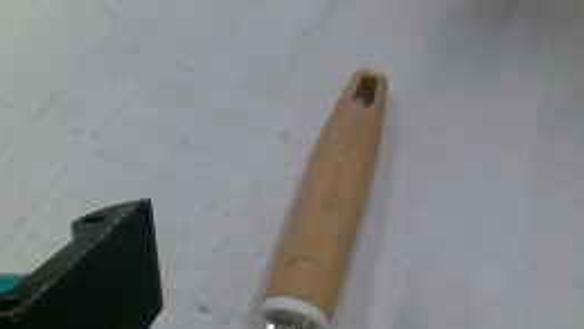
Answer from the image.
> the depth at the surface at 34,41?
23.1 centimetres.
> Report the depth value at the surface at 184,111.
21.1 centimetres.
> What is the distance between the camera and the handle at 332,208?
16.6 centimetres.
